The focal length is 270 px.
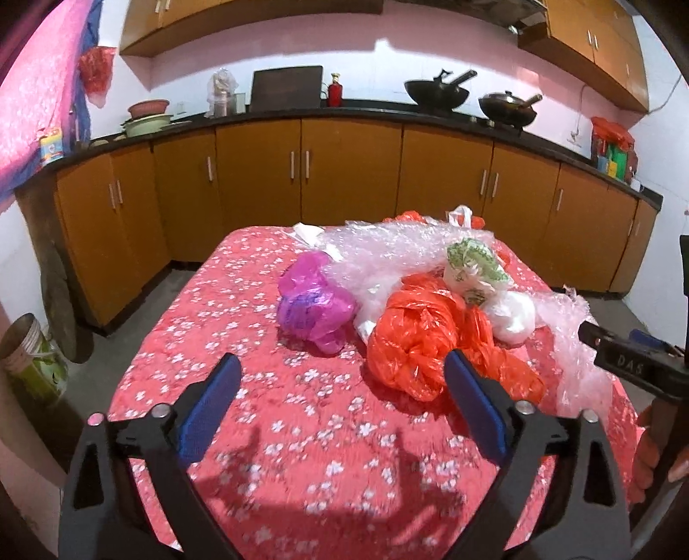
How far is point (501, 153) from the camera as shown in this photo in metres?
0.844

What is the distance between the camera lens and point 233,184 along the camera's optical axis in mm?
1001

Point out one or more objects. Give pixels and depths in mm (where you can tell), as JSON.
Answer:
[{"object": "bucket", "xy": [30, 358]}, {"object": "white bag", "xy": [515, 317], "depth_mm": 218}, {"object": "red flowered cloth", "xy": [241, 310], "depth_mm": 279}, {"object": "orange bag", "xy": [426, 340], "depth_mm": 175}, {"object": "purple bag", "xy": [315, 302], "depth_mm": 208}, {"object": "green-and-white printed bag", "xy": [474, 263], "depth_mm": 181}]

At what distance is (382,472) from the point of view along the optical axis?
0.454ft

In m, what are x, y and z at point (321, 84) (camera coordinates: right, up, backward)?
(-0.126, 1.091, -1.184)

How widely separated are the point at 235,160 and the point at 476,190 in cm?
99.3

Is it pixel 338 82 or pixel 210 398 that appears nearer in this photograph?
pixel 210 398

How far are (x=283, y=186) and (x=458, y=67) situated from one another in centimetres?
125.1

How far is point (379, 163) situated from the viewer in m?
0.929

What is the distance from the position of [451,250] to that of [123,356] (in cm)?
115.4

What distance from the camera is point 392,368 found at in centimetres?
17.7

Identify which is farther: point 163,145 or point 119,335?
point 163,145

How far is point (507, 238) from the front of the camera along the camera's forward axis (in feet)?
3.392

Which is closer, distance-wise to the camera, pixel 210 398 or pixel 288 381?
pixel 210 398

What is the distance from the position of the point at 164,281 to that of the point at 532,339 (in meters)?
1.504

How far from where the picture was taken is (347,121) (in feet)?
2.797

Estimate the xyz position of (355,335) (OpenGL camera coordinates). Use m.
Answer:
(0.011, -0.053, -0.253)

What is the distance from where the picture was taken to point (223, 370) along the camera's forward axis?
93 millimetres
